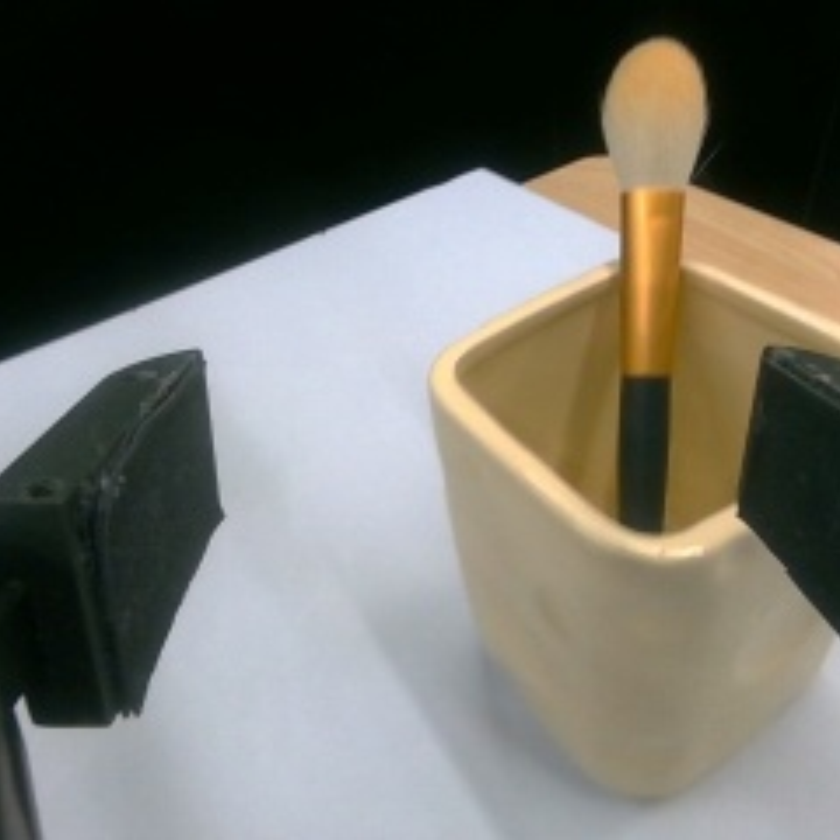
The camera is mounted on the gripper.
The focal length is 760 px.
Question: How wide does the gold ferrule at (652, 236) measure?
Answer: about 0.5 inches

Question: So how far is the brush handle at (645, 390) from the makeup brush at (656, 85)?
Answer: about 3.0 inches

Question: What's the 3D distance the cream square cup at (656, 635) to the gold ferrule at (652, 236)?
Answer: about 3.9 inches

